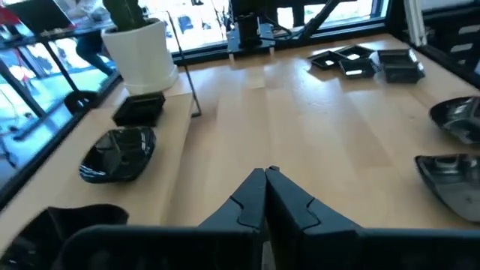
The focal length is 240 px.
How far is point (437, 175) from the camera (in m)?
0.25
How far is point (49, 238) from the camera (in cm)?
20.8
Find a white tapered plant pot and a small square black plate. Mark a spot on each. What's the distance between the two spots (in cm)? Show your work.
White tapered plant pot: at (139, 52), depth ≈ 50.5 cm
Small square black plate: at (139, 112), depth ≈ 36.1 cm
Difference across the image ≈ 15.3 cm
Depth difference = 50.5 - 36.1 = 14.4 cm
Straight-line distance = sqrt(difference across the image^2 + depth difference^2) = sqrt(15.3^2 + 14.4^2) = 21.0 cm
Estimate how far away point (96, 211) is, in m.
0.21
